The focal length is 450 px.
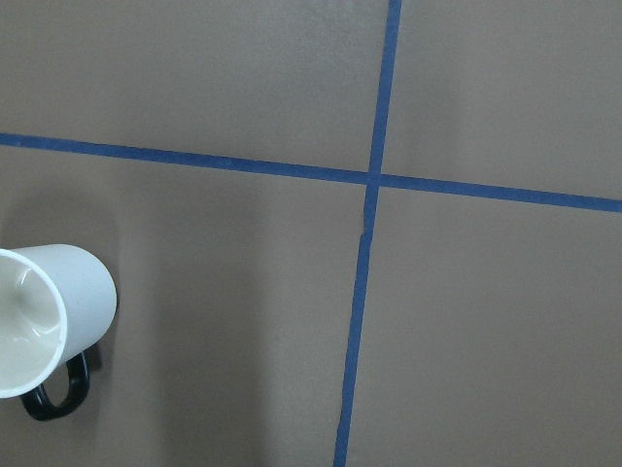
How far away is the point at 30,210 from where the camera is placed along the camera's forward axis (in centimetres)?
36.5

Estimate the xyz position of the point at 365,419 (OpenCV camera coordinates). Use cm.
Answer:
(4.5, 15.6, 37.4)

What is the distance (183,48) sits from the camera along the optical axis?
1.168ft

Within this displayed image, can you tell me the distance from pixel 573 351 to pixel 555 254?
0.271ft

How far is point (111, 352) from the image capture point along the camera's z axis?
0.373 metres

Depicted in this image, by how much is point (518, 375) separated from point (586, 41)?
274 millimetres

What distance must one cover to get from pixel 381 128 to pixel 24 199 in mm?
295

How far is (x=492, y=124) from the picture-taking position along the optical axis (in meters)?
0.359

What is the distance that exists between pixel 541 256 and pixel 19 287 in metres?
0.428

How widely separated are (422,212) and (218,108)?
0.184 m

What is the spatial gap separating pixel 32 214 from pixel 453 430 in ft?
1.277

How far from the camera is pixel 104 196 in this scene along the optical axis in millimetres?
364

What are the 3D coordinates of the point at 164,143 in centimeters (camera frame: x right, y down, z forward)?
(-11.8, -7.1, 36.1)

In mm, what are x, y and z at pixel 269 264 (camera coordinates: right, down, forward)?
(-35, 26, 366)

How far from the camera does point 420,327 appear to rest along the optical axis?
1.210ft

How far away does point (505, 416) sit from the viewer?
0.373 meters

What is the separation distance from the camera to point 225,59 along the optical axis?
0.357 metres

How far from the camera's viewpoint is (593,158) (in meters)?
0.360
